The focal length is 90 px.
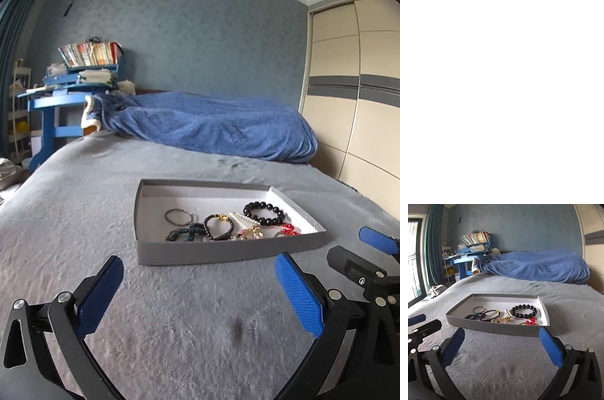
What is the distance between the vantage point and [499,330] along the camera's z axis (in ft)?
0.701

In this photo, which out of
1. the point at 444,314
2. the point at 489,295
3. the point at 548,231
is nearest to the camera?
the point at 444,314

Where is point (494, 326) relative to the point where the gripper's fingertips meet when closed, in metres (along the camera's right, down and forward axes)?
(-0.021, 0.020, 0.082)

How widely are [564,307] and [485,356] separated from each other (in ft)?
1.161

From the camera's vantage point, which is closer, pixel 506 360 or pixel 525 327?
pixel 506 360

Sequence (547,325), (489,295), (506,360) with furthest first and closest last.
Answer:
(489,295), (547,325), (506,360)

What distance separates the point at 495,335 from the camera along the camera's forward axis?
219 mm

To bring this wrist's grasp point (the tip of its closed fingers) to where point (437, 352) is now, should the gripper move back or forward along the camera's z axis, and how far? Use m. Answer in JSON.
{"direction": "back", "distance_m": 0.075}

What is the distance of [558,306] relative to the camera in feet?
1.147

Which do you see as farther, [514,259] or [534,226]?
[534,226]

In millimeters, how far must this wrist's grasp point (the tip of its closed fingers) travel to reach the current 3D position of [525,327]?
86

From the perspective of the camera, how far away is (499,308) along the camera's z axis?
338mm

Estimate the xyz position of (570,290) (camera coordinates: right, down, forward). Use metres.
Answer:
(0.475, -0.084, 0.555)

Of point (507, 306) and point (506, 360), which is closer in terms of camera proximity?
point (506, 360)

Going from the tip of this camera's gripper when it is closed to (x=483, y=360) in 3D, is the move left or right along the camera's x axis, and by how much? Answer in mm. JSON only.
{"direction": "left", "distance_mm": 36}

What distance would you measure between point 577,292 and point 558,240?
4.645ft

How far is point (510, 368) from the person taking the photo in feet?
0.446

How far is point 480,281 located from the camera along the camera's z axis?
76.2 cm

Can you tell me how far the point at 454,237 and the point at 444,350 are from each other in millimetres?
2502

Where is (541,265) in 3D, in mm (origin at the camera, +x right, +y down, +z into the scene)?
(378, -379, 874)

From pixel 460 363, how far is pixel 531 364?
139 millimetres

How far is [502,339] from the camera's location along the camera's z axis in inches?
8.04

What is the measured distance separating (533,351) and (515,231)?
1.875 metres

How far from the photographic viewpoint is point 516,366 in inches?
5.53

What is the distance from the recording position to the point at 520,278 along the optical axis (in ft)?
3.006

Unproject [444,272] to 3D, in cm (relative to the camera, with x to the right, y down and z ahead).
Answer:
(-141.0, -68.9, 170.8)

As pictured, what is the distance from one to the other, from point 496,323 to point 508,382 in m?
0.130
